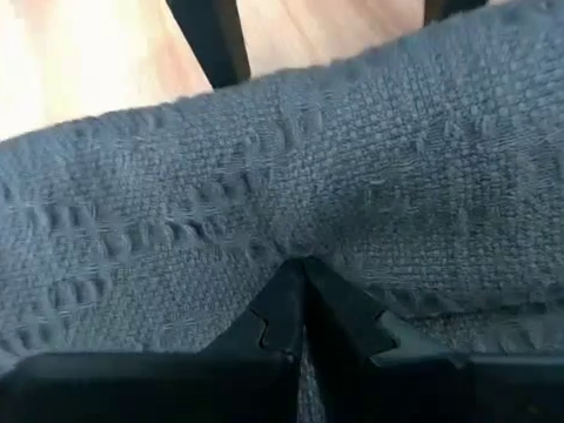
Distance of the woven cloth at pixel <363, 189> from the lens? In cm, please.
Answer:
10.0
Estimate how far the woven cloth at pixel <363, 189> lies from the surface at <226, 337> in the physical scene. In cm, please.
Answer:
5.5
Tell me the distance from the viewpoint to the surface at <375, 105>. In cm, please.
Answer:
9.9
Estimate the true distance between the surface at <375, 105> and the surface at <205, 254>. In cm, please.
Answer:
6.2
